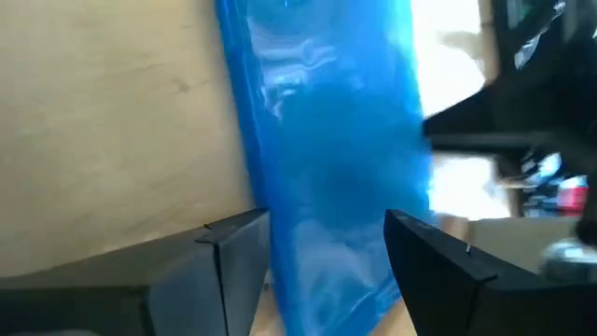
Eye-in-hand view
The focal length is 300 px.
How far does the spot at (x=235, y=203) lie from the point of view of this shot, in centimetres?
I'd estimate 9.4 centimetres.
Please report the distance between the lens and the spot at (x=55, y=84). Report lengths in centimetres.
6.4 centimetres.
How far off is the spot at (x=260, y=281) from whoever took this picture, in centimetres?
Looks like 8.6 centimetres.
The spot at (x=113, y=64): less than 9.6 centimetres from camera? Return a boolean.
true
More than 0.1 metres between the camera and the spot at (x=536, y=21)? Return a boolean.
true
